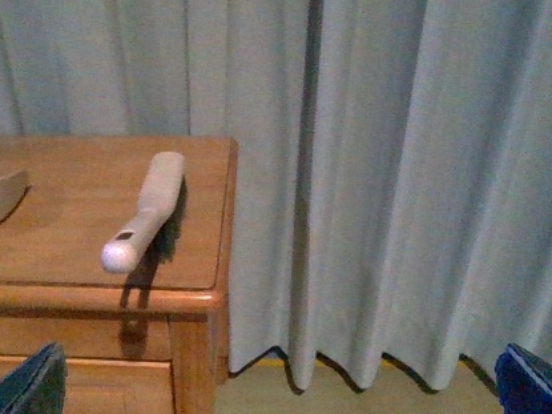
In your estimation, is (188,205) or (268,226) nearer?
(188,205)

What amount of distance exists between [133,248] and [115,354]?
193 millimetres

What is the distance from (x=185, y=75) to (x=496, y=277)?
25.74 inches

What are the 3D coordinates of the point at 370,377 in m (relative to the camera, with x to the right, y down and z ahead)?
(0.182, 0.329, 1.018)

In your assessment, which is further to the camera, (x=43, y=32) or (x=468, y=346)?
(x=468, y=346)

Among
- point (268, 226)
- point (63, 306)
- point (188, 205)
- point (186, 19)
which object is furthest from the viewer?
point (268, 226)

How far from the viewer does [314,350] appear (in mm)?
995

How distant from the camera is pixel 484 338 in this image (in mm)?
1067

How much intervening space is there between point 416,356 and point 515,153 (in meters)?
0.45

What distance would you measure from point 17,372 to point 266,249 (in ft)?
2.84

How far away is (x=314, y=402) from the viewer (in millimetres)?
995

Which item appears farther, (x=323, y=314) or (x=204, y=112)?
(x=323, y=314)

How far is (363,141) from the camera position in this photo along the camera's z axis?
0.83 meters

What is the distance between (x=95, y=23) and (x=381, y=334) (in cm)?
69.9

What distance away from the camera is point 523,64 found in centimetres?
75.3

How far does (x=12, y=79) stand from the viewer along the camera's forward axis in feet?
2.52

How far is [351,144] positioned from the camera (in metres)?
0.83

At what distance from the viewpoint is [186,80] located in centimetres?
80.5

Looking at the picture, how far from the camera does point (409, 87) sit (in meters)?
0.76

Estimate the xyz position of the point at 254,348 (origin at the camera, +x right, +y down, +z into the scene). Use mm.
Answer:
(-44, 288, 1066)

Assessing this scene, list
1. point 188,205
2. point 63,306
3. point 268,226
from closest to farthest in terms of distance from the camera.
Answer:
point 63,306 < point 188,205 < point 268,226

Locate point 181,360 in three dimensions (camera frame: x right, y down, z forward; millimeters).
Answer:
(-92, 149, 502)

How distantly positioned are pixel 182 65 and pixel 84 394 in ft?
1.60
